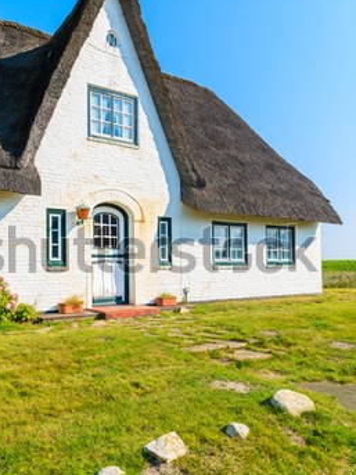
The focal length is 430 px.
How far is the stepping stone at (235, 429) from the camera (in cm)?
360.5
